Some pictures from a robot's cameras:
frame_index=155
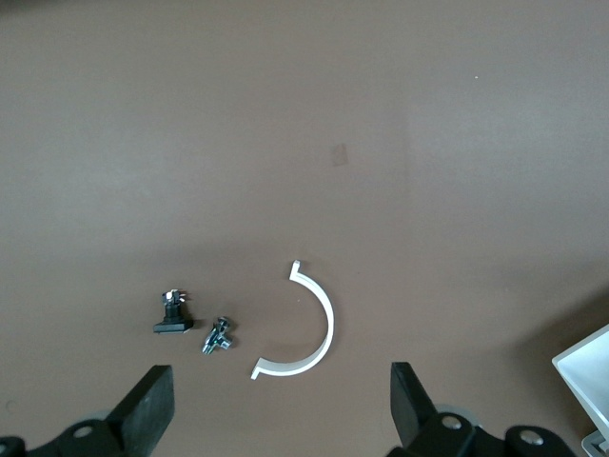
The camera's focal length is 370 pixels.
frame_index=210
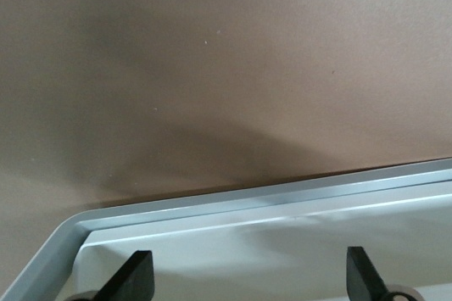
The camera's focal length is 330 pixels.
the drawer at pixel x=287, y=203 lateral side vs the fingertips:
right
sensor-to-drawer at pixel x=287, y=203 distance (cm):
19.8
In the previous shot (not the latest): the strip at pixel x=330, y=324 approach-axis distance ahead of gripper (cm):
38.4
